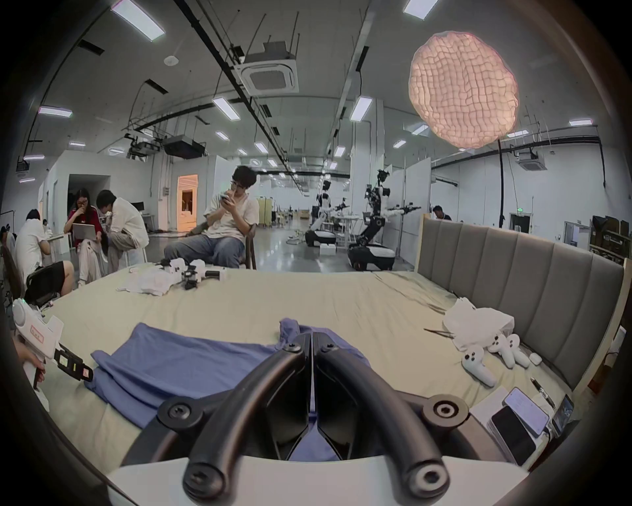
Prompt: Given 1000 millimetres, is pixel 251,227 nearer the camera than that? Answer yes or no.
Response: no

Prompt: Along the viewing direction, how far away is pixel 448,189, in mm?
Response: around 6760 millimetres

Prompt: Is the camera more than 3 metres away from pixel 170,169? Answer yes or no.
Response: yes

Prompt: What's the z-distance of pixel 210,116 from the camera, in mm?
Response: around 4977 millimetres

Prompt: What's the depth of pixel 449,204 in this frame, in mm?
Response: around 6911 millimetres

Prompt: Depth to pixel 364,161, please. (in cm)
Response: around 563 centimetres

